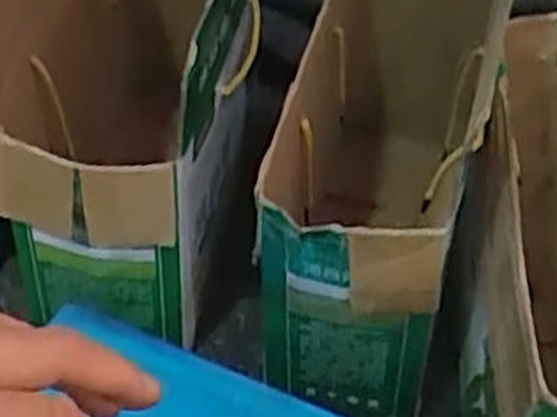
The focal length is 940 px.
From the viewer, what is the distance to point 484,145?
70.4 cm

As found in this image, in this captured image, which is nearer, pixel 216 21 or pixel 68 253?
pixel 216 21

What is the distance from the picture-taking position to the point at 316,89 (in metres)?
0.736

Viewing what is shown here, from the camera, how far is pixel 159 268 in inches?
28.66

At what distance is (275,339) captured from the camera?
29.24 inches

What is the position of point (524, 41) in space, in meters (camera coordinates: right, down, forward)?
(0.199, -0.135, 0.766)

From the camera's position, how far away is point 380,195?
1.126m

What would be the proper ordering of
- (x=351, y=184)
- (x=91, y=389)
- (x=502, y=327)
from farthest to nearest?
(x=351, y=184), (x=502, y=327), (x=91, y=389)

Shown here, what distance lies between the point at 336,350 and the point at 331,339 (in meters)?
0.014

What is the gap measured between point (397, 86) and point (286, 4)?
6.06 inches

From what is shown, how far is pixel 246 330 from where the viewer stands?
0.865 meters

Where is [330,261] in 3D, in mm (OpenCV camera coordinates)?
(35, 36, 639)

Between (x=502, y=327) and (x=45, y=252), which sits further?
(x=45, y=252)

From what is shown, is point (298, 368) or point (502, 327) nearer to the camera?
point (502, 327)

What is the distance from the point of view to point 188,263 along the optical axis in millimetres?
761

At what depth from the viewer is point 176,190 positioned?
0.662 metres

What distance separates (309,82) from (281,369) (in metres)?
0.232

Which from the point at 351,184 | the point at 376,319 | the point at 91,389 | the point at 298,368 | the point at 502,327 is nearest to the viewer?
the point at 91,389

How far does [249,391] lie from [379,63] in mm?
395

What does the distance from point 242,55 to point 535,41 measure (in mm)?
238

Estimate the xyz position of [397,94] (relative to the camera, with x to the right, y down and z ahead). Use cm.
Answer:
(12.8, -12.1, 101.4)

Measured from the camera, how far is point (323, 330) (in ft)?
2.329

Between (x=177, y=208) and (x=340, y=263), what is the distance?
5.01 inches
